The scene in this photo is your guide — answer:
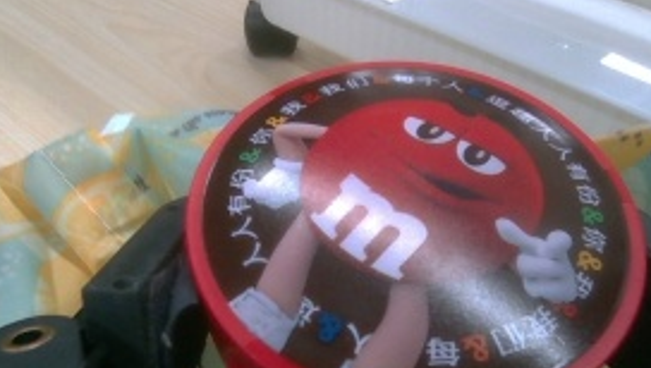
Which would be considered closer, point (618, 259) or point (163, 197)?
point (618, 259)

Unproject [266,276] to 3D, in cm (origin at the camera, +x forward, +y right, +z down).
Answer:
(6.9, -0.8, 1.2)

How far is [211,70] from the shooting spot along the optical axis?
1.058 ft

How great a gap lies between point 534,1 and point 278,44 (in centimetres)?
17.9

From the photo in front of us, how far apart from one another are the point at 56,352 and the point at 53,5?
1.260ft

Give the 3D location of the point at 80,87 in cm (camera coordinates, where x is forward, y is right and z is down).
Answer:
(30.8, -14.3, -5.7)

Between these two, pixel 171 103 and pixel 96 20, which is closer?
pixel 171 103

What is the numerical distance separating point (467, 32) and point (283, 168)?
0.277 meters

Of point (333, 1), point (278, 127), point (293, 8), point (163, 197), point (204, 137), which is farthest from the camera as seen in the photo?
point (293, 8)

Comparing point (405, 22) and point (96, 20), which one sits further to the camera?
point (96, 20)

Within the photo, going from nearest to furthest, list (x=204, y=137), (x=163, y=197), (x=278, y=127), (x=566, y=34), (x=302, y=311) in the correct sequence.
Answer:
(x=302, y=311)
(x=278, y=127)
(x=163, y=197)
(x=204, y=137)
(x=566, y=34)

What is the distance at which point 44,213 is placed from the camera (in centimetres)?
14.3

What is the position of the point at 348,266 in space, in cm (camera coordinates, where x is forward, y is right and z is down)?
(7.0, 0.3, 1.1)

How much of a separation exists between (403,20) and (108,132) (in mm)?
145

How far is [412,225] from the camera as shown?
0.074 meters

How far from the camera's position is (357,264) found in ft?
0.229

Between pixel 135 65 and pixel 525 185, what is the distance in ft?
0.972

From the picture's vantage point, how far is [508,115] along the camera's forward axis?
90mm

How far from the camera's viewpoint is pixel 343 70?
0.097m

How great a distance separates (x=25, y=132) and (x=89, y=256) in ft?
0.572

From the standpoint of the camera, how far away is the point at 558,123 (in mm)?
89

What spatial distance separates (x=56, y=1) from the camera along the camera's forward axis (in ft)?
1.255

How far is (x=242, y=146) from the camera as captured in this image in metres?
0.084
